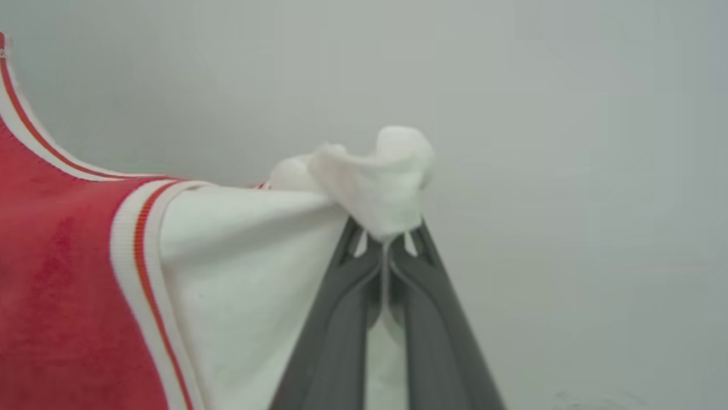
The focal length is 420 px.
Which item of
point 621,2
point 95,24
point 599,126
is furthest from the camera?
point 95,24

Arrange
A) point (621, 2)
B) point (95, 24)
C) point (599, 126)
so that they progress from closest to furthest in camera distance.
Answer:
1. point (621, 2)
2. point (599, 126)
3. point (95, 24)

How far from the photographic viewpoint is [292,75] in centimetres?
38.2

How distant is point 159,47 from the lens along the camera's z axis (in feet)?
1.312

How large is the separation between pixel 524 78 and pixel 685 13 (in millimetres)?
122

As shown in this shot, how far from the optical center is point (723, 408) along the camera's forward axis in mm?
393

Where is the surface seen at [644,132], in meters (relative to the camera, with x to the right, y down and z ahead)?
(0.238, -0.061, 0.335)

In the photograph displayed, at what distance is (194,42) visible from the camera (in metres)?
0.389

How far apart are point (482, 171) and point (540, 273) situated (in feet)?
0.421

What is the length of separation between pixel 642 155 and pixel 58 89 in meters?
0.596

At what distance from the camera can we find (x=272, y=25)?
0.364 m

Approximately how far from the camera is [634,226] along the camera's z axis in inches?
14.82

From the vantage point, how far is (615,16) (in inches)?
11.72

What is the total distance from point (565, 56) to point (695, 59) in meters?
0.096

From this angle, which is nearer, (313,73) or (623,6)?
(623,6)

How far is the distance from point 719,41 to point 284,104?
36.3cm

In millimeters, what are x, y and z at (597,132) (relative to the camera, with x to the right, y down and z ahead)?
(202, -63, 344)

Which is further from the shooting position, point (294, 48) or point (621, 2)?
point (294, 48)

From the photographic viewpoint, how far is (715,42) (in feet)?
0.934

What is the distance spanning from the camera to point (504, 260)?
0.424 meters

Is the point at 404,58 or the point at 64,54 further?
the point at 64,54

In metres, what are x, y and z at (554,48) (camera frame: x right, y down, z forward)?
(0.154, -0.126, 0.320)

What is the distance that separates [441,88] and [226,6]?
20.7 centimetres
